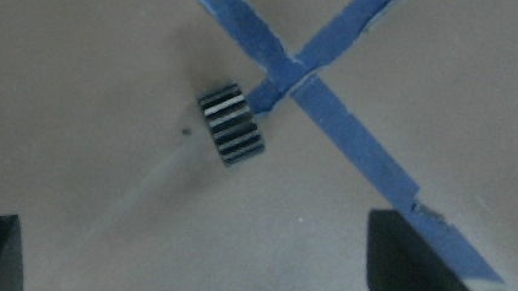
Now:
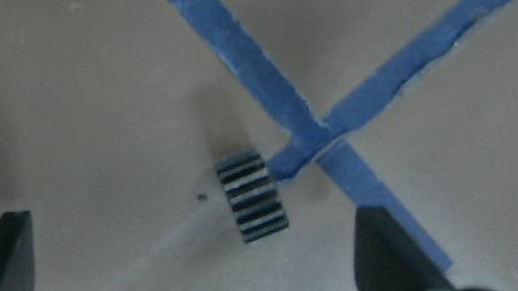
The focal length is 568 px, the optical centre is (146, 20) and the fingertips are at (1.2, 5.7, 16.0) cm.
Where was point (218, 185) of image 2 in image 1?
[201, 120]
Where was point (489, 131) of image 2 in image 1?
[449, 64]
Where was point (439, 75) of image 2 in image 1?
[401, 12]
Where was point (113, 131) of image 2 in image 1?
[101, 71]
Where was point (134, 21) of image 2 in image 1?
out of view
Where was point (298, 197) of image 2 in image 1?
[275, 128]
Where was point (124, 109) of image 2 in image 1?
[110, 50]
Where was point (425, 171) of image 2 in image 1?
[391, 102]
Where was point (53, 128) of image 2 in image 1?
[44, 70]
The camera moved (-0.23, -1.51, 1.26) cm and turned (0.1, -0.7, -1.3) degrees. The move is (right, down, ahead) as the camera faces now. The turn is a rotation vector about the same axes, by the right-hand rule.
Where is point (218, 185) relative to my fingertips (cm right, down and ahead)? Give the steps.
In image 1: (201, 120)
Lens distortion: small
Corrected for the turn = (201, 120) rotated by (-0.1, 0.7, 1.3) degrees = (206, 122)
Disparity in y = 122 − 185 = -63 px
Pixels from centre = 122 − 20 = 102 px
Depth = (focal length × move down − pixels from centre × move ahead) / disparity = (568 × (-1.51) − 102 × 1.26) / (-63) = (-857.68 − 128.52) / (-63) = -986.2 / (-63) = 15.7 cm
Right of the camera = (x − centre x) × depth / focal length = (218 − 146) × 15.7 / 568 = 2.0 cm
Down from the camera = (y − centre y) × depth / focal length = (185 − 20) × 15.7 / 568 = 4.6 cm
Offset = (right, down, depth) − fingertips = (2.0, 4.6, 15.7) − (1.2, 5.7, 16.0) = (0.8, -1.1, -0.3) cm
Is that point where the fingertips would close? maybe
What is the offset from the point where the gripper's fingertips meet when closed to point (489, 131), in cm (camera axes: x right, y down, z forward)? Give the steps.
In image 1: (449, 64)
Lens distortion: small
Corrected for the turn = (449, 64) rotated by (-0.1, 0.7, 1.3) degrees = (457, 72)
Disparity in y = 72 − 131 = -59 px
Pixels from centre = 72 − 20 = 52 px
Depth = (focal length × move down − pixels from centre × move ahead) / disparity = (568 × (-1.51) − 52 × 1.26) / (-59) = (-857.68 − 65.52) / (-59) = -923.2 / (-59) = 15.6 cm
Right of the camera = (x − centre x) × depth / focal length = (489 − 146) × 15.6 / 568 = 9.4 cm
Down from the camera = (y − centre y) × depth / focal length = (131 − 20) × 15.6 / 568 = 3.0 cm
Offset = (right, down, depth) − fingertips = (9.4, 3.0, 15.6) − (1.2, 5.7, 16.0) = (8.2, -2.7, -0.4) cm
Is that point where the fingertips would close? no
